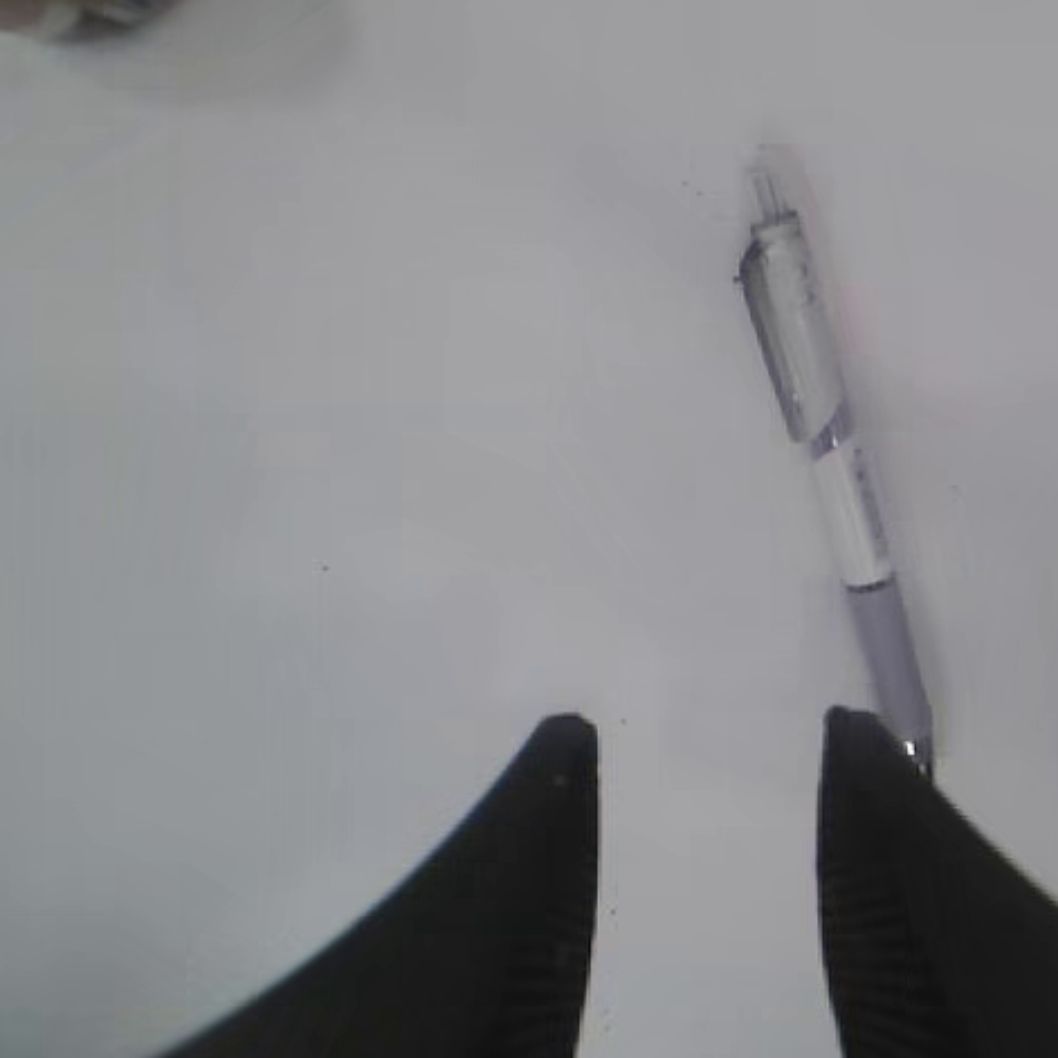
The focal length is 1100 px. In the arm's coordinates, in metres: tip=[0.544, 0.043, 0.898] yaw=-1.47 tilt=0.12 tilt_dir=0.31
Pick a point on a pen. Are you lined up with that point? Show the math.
Pen: pixel (836, 461)
Going straight down, the gripper lands at: (717, 492)
Gap right in the picture ≈ 0.026 m
Gap up in the picture ≈ 0.009 m
Picture right, in the arm's axes = (cos(yaw), sin(yaw)) = (cos(-1.47), sin(-1.47)) = (0.101, -0.995)
Picture up, in the arm's axes = (-sin(yaw), cos(yaw)) = (0.995, 0.101)
Move = gap right × picture right + gap up × picture up = 0.026 × (0.101, -0.995) + 0.009 × (0.995, 0.101) = (0.012, -0.025) m
Goal = tip + move = (0.544, 0.043) + (0.012, -0.025) = (0.556, 0.018) m
Distance to move = √(0.012² + (-0.025)²) = 0.028 m
Lined up (within 0.02 m)? 0.028 ≥ 0.02, so no
